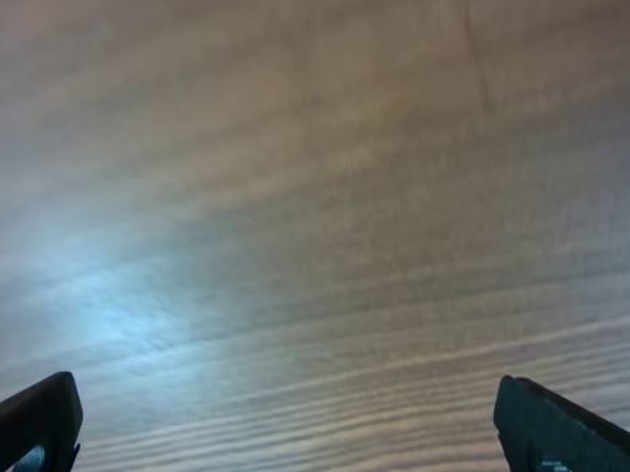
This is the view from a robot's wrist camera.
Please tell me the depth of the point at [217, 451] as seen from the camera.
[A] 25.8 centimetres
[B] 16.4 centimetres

[A]

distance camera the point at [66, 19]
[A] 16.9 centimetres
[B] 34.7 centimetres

[B]

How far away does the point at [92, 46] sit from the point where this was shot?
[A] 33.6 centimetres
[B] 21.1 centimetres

[A]

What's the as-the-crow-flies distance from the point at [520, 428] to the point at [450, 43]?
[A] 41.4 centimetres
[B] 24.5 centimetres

[B]

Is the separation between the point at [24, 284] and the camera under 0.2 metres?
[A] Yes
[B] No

[B]

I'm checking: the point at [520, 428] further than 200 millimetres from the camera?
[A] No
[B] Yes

[A]

